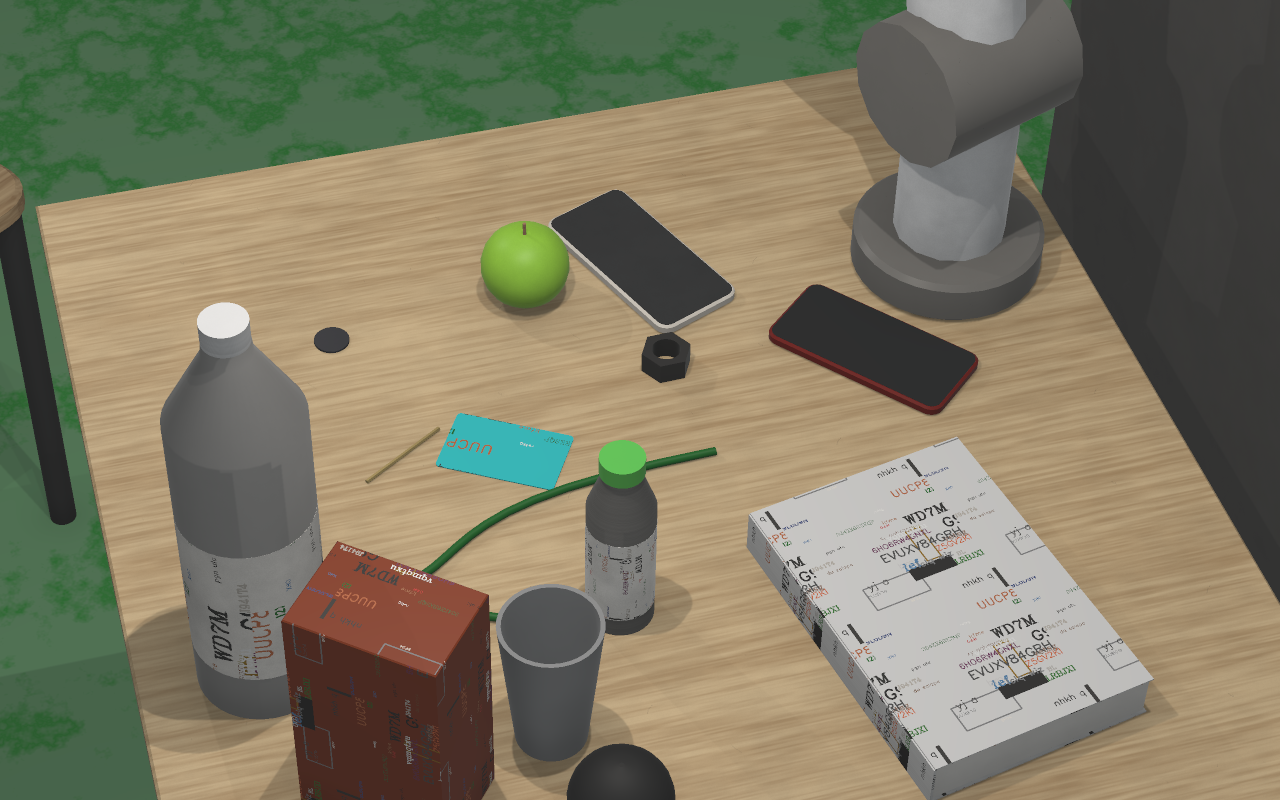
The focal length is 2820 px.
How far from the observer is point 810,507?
190.2 cm

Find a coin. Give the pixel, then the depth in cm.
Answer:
[331,340], 205.3 cm

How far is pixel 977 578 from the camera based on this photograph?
1.860 m

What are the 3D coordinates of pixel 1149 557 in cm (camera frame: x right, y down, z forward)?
(34.7, 10.7, 192.1)

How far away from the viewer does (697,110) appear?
2249 millimetres

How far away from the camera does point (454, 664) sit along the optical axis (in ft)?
5.361

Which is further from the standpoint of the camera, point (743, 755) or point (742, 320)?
point (742, 320)

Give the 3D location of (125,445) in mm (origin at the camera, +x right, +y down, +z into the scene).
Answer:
(-360, 32, 1978)

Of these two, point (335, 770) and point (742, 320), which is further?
point (742, 320)

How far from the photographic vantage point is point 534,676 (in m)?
1.717

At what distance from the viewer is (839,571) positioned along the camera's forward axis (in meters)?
1.862

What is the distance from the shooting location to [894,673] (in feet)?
5.911

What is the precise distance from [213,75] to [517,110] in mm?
391

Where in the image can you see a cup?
(551, 690)

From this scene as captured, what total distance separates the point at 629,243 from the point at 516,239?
11.1cm

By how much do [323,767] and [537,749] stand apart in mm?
141

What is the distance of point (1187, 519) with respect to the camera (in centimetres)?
194.6

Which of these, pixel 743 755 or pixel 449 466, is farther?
pixel 449 466

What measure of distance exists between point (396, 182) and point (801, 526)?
1.595 feet
